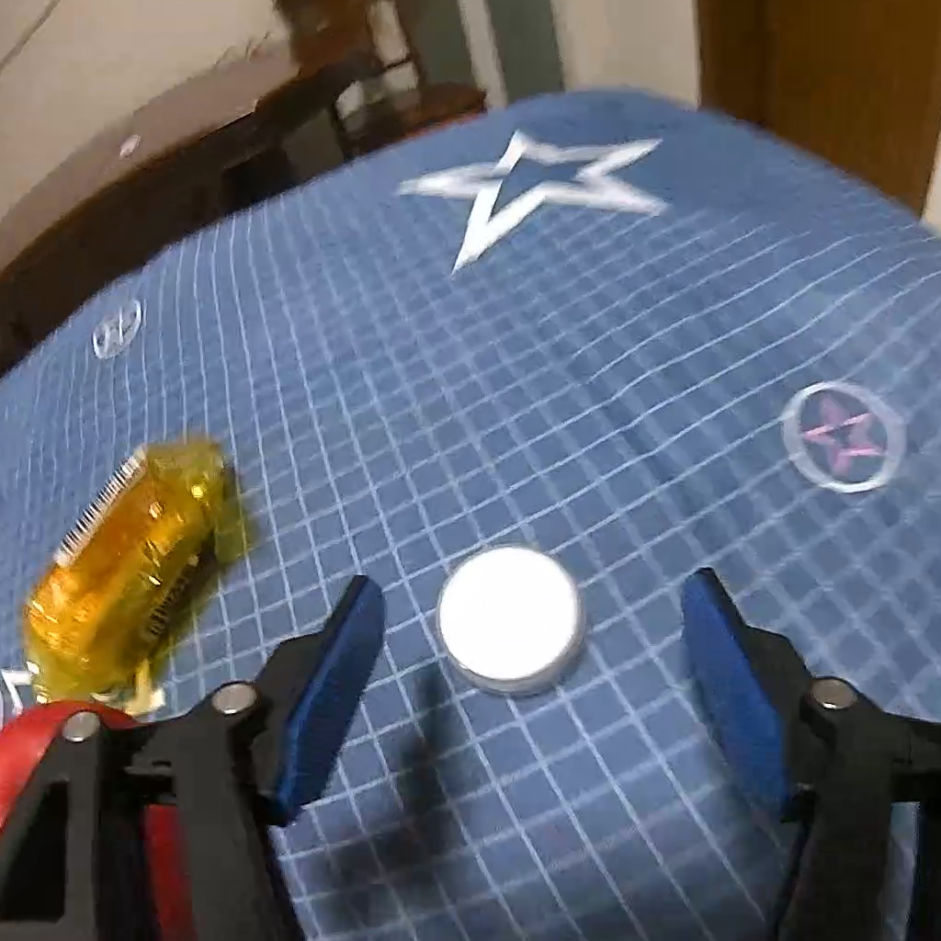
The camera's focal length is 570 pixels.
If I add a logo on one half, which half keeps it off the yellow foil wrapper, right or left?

Right.

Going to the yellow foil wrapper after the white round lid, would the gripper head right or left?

Left.

